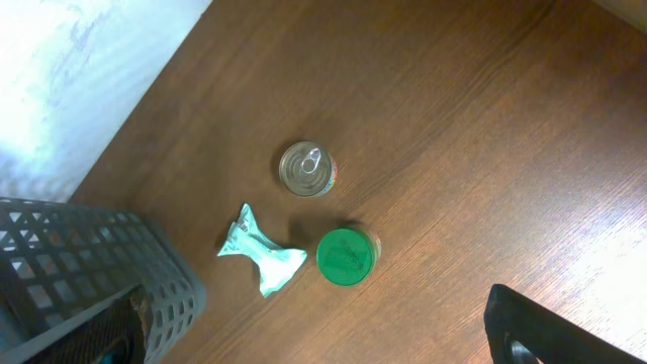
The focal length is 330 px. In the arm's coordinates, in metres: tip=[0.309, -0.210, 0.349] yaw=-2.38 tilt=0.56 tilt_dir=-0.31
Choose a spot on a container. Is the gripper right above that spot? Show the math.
Container: pixel (306, 166)
Where the gripper would land: (398, 222)
Gap right in the image: about -0.118 m
Gap up in the image: about 0.074 m
Image right, in the arm's axes = (cos(yaw), sin(yaw)) = (cos(-2.38), sin(-2.38)) = (-0.724, -0.690)
Image up, in the arm's axes = (-sin(yaw), cos(yaw)) = (0.690, -0.724)
Move = gap right * image right + gap up * image up = -0.118 * (-0.724, -0.690) + 0.074 * (0.690, -0.724) = (0.136, 0.028) m
New position = tip + move = (0.309, -0.210) + (0.136, 0.028) = (0.445, -0.182) m
Distance to move = sqrt(0.136^2 + 0.028^2) = 0.139 m
Lined up (within 0.02 m)? 0.139 >= 0.02, so no
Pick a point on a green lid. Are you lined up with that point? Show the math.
Green lid: pixel (347, 254)
Where the gripper would land: (398, 222)
Gap right in the image: about -0.052 m
Gap up in the image: about -0.032 m
Image right, in the arm's axes = (cos(yaw), sin(yaw)) = (cos(-2.38), sin(-2.38)) = (-0.724, -0.690)
Image up, in the arm's axes = (-sin(yaw), cos(yaw)) = (0.690, -0.724)
Move = gap right * image right + gap up * image up = -0.052 * (-0.724, -0.690) + (-0.032) * (0.690, -0.724) = (0.016, 0.059) m
New position = tip + move = (0.309, -0.210) + (0.016, 0.059) = (0.325, -0.151) m
Distance to move = sqrt(0.016^2 + 0.059^2) = 0.061 m
Lined up (within 0.02 m)? 0.061 >= 0.02, so no
